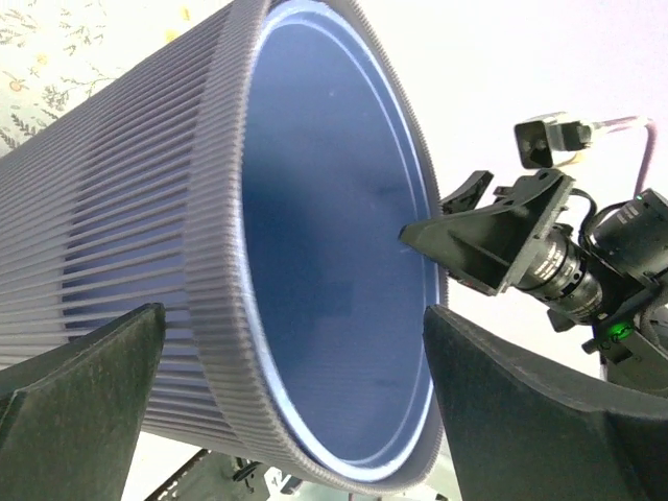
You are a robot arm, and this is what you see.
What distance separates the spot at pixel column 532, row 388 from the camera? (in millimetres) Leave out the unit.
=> 84
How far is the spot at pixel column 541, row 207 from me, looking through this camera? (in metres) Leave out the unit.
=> 0.330
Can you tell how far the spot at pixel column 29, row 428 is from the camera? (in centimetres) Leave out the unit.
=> 7.2
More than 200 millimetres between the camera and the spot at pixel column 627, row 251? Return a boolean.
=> True
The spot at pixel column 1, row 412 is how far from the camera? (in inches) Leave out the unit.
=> 2.6
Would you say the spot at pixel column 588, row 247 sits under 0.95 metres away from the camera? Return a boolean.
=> True
